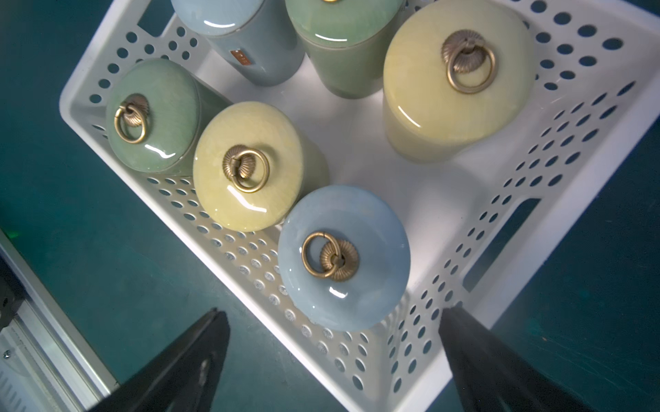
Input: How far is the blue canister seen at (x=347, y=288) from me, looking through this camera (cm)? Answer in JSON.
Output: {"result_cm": 13.0}
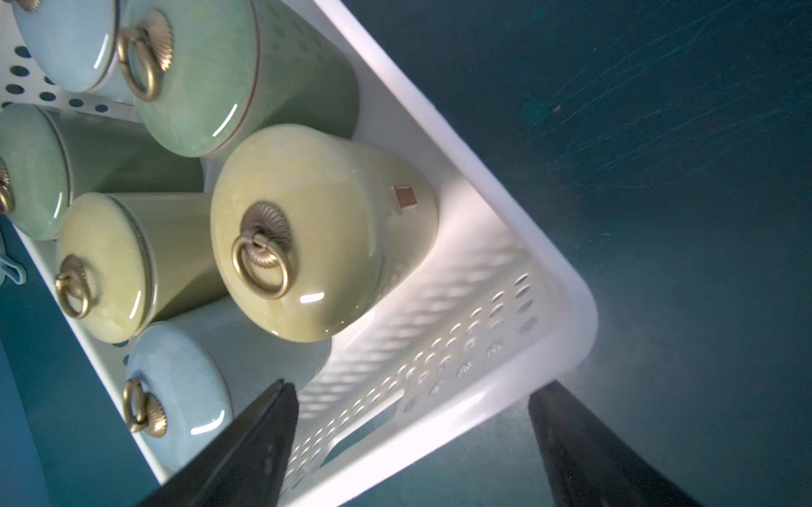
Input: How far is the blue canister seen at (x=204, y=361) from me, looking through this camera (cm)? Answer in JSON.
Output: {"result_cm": 14.0}
